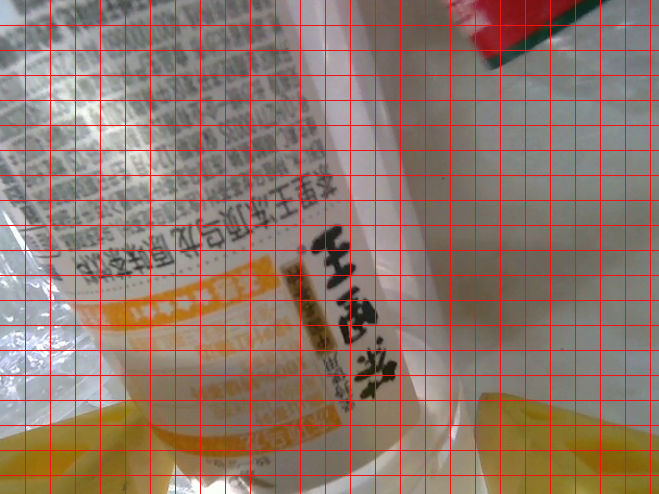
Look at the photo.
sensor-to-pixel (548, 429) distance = 0.073 m
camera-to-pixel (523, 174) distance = 0.090 m
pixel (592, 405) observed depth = 0.110 m
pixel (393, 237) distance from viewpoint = 0.097 m
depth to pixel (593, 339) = 0.102 m
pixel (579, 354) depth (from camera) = 0.105 m
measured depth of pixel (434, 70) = 0.085 m
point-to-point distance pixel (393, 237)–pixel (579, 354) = 0.056 m
